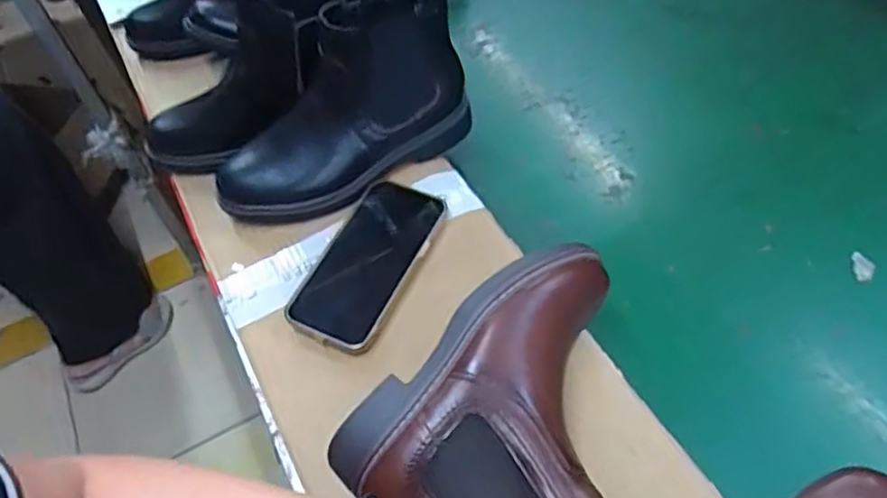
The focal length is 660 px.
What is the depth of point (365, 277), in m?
0.568
